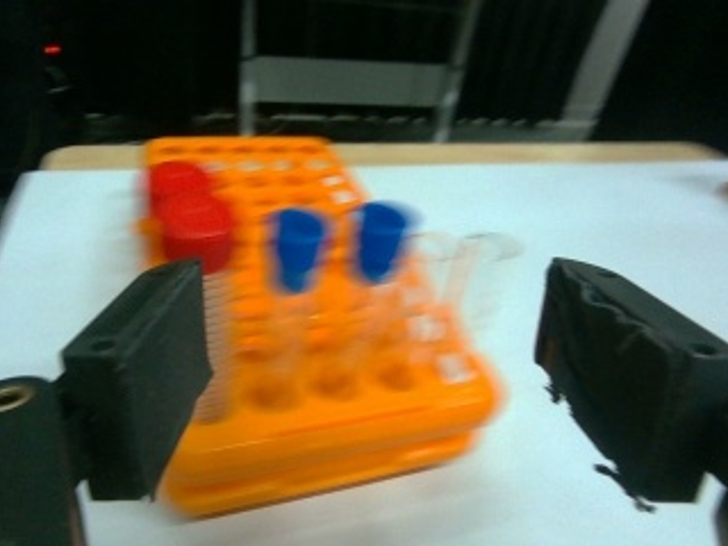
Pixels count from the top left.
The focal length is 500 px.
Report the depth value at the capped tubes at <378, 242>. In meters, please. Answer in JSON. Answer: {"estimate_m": 0.132}
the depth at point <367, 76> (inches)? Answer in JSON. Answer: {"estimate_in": 69.6}
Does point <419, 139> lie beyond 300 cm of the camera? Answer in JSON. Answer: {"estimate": false}
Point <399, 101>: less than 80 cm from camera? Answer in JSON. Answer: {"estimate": false}
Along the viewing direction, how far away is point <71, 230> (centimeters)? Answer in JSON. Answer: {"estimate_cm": 30.2}
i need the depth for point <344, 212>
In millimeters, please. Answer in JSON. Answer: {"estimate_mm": 277}
